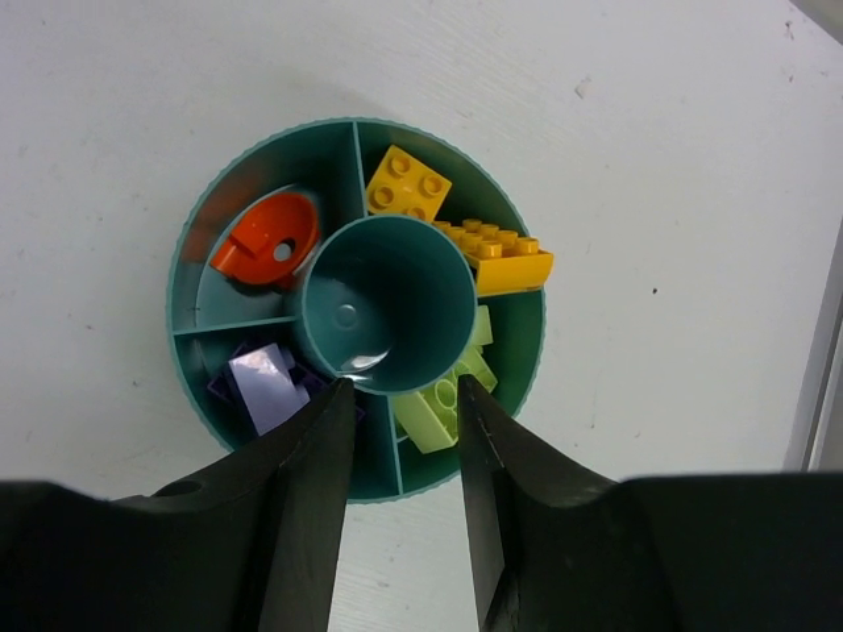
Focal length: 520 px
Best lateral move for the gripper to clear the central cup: right.
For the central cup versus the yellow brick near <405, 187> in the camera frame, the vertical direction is down.
